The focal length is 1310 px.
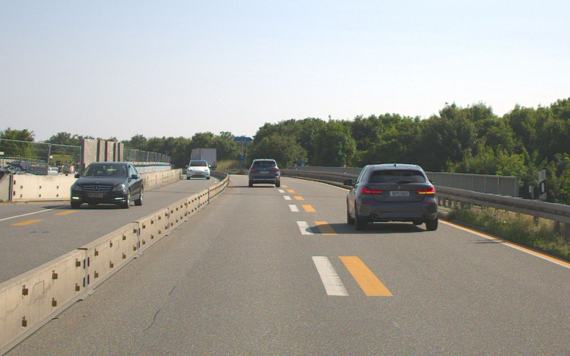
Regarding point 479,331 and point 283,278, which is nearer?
point 479,331

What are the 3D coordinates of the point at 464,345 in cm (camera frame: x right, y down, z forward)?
(151, 140, 1096)

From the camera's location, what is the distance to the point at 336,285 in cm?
1615

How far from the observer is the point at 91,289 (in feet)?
44.4

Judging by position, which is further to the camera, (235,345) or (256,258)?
(256,258)

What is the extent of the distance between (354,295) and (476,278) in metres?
2.73

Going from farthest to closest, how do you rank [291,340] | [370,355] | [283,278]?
1. [283,278]
2. [291,340]
3. [370,355]

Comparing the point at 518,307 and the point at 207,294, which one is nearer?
the point at 518,307

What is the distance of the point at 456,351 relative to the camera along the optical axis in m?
10.7

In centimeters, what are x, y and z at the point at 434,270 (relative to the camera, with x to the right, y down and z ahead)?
(211, 129, 1843)

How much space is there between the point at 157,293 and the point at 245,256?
18.7 ft

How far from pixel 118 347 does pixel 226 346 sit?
0.89 metres

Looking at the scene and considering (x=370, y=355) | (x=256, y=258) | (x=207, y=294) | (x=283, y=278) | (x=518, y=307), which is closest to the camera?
(x=370, y=355)

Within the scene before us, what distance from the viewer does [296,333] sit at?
11600mm

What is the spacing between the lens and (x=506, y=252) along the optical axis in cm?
2182

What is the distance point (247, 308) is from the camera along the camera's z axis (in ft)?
44.5

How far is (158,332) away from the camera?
1165 centimetres

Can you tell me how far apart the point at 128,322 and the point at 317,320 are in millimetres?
1810

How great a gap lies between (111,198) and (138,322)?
2809 centimetres

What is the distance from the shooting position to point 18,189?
1635 inches

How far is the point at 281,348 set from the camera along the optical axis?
35.3ft

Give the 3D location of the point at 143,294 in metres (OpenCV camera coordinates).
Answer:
(-1.63, 1.33, 15.04)

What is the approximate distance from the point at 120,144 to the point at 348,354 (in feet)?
154
